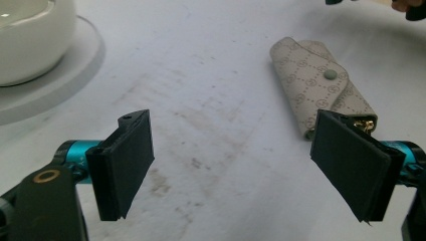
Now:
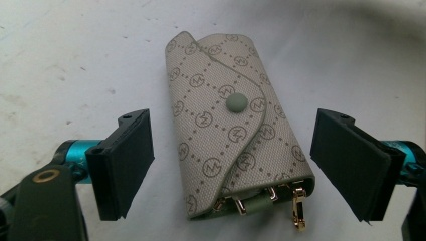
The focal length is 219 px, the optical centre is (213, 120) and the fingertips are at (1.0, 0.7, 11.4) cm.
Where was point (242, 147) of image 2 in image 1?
[338, 95]
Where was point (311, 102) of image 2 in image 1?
[366, 87]
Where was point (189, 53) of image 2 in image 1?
[293, 49]
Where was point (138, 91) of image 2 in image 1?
[252, 73]
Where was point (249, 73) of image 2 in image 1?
[331, 62]
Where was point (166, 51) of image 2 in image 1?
[273, 49]
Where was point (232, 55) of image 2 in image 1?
[319, 52]
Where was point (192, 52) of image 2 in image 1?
[295, 48]
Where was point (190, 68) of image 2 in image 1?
[296, 57]
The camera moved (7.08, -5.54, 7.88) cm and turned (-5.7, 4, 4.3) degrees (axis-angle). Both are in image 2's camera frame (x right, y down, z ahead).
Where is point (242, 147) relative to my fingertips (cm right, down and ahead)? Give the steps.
Match in image 1: (338, 95)
Lens distortion: small
With the camera's turn undone = (338, 95) rotated by (5.7, -4, -4.3) degrees = (318, 65)
Shift in y = 65 − 147 = -82 px
Pixels from centre = 65 − 120 = -55 px
Depth = (focal length × move down − pixels from centre × move ahead) ÷ shift = (219 × (-5.54) − (-55) × 7.88) ÷ (-82) = (-1213.26 − (-433.4)) ÷ (-82) = -779.86 ÷ (-82) = 9.5 cm
Right of the camera = (x − centre x) × depth ÷ focal length = (242 − 213) × 9.5 ÷ 219 = 1.3 cm
Down from the camera = (y − centre y) × depth ÷ focal length = (147 − 120) × 9.5 ÷ 219 = 1.2 cm
From the fingertips = (right, down, depth) − fingertips = (1.3, 1.2, 9.5) − (1.0, 0.7, 11.4) = (0.3, 0.5, -1.9) cm
Would closing now pinch that exact spot? yes
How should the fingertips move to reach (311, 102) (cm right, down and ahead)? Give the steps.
Match in image 1: (366, 87)
Lens distortion: small
With the camera's turn undone = (366, 87) rotated by (5.7, -4, -4.3) degrees = (344, 56)
Shift in y = 56 − 102 = -46 px
Pixels from centre = 56 − 120 = -64 px
Depth = (focal length × move down − pixels from centre × move ahead) ÷ shift = (219 × (-5.54) − (-64) × 7.88) ÷ (-46) = (-1213.26 − (-504.32)) ÷ (-46) = -708.94 ÷ (-46) = 15.4 cm
Right of the camera = (x − centre x) × depth ÷ focal length = (311 − 213) × 15.4 ÷ 219 = 6.9 cm
Down from the camera = (y − centre y) × depth ÷ focal length = (102 − 120) × 15.4 ÷ 219 = -1.3 cm
From the fingertips = (right, down, depth) − fingertips = (6.9, -1.3, 15.4) − (1.0, 0.7, 11.4) = (5.9, -2.0, 4.0) cm
Would closing now pinch that exact spot? no
